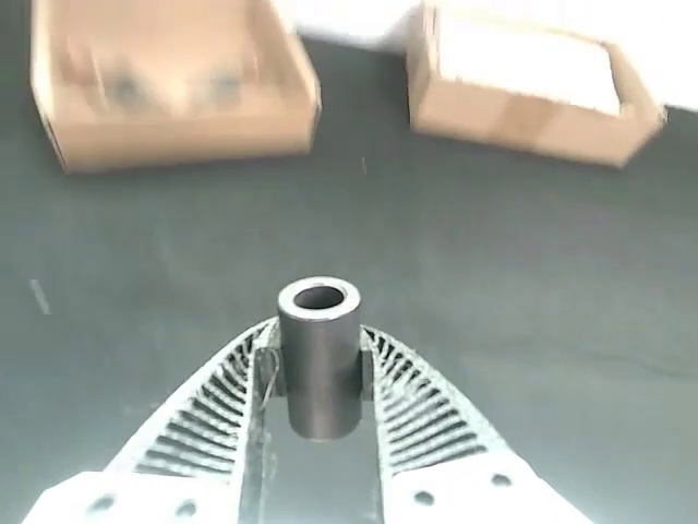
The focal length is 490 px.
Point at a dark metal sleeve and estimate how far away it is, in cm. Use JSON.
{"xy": [323, 344], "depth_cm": 10.9}
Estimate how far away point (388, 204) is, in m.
0.33
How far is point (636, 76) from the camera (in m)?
0.41
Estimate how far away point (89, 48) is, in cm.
33.4
